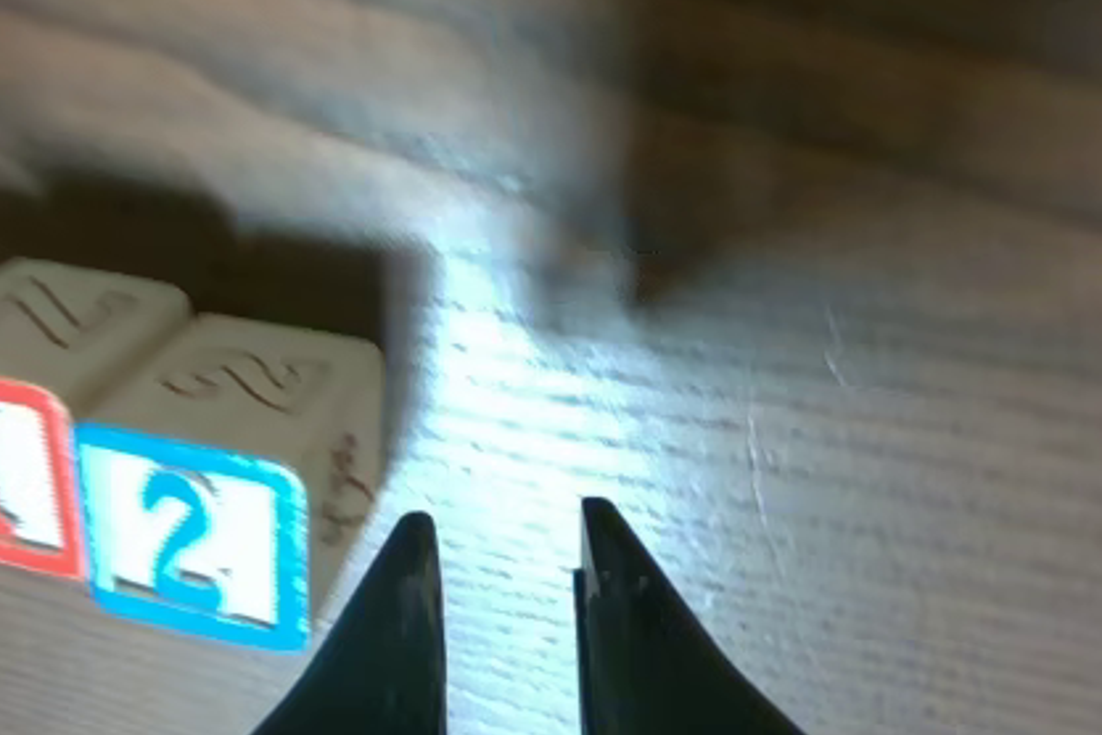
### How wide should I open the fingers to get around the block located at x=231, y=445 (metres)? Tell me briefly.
I'd say 0.038 m.

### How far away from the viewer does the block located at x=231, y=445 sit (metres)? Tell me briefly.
The depth is 0.098 m.

